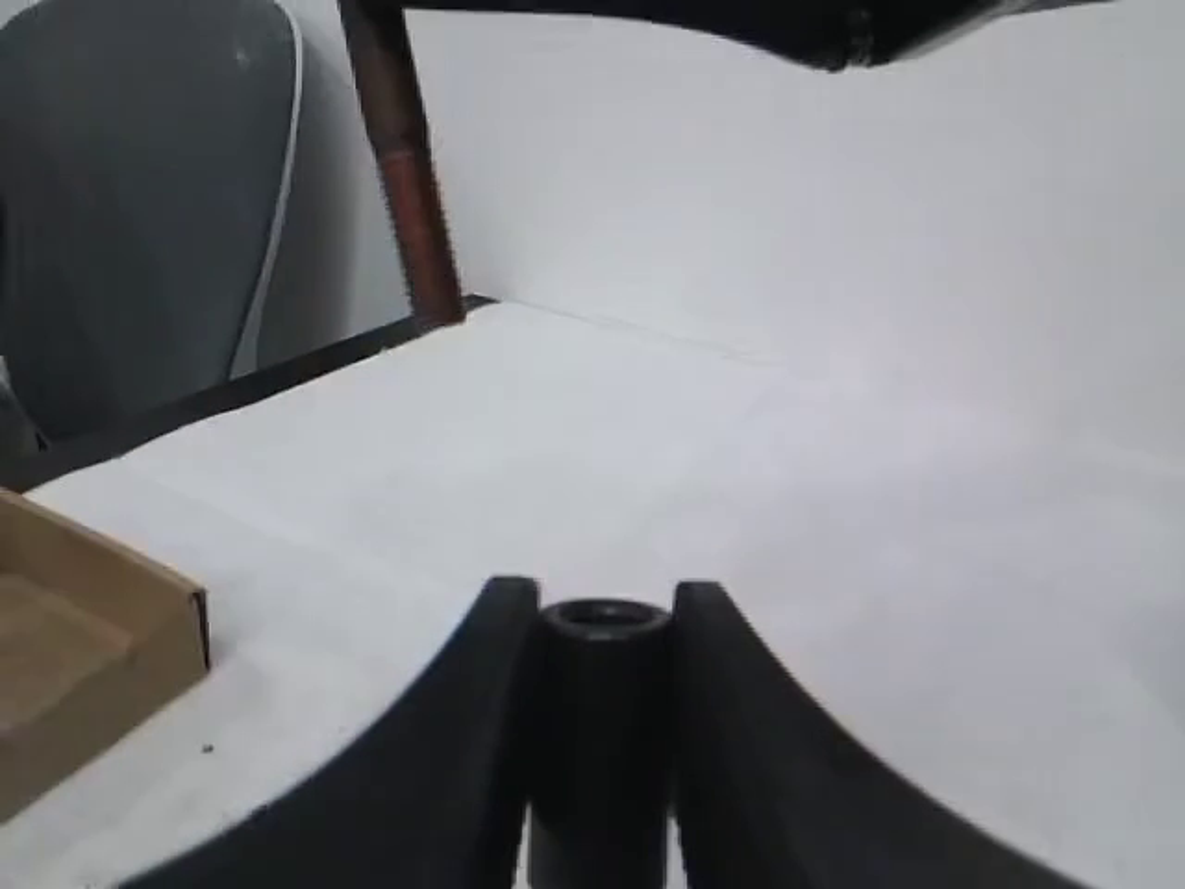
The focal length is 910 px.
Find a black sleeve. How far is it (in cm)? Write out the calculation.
Location: (602, 725)
Endpoints: (532, 743), (671, 743)
Size in pixels = 671 - 532 = 139 px
Real size: about 1.6 cm
Depth = focal length * real size / size in pixels = 910 * 1.6 / 139 = 10.5 cm
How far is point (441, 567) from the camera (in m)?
0.467
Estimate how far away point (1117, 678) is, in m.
0.406
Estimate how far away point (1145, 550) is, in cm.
49.9
